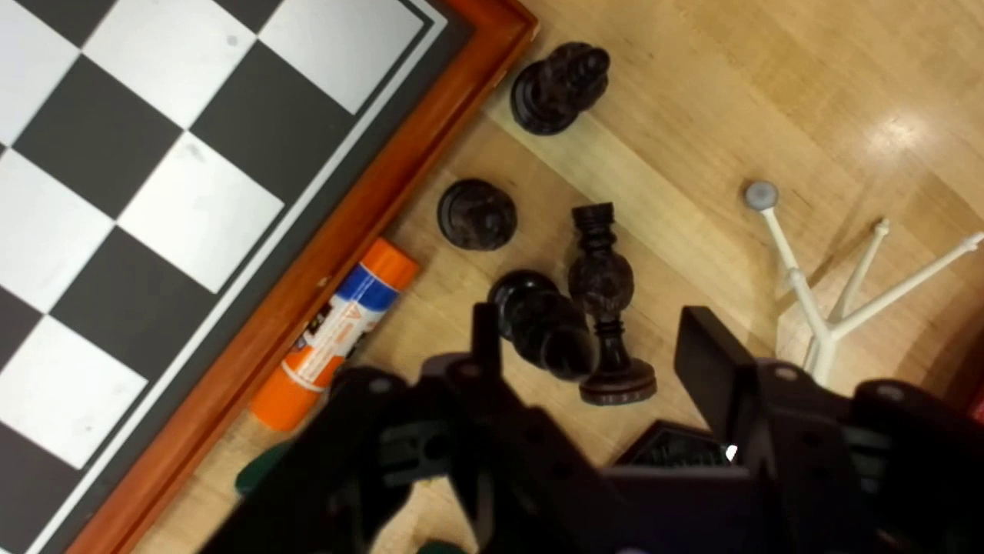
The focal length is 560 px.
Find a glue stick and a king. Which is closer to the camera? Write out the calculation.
Glue stick: at (330, 332), depth ≈ 20.7 cm
King: at (541, 320), depth ≈ 17.7 cm
Compare the depths: 17.7 < 20.7
Closer to the camera: king
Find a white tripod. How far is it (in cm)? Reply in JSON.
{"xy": [807, 300], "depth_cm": 22.7}
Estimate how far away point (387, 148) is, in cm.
20.2
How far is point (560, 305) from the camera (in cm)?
17.9
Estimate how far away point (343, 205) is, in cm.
20.3
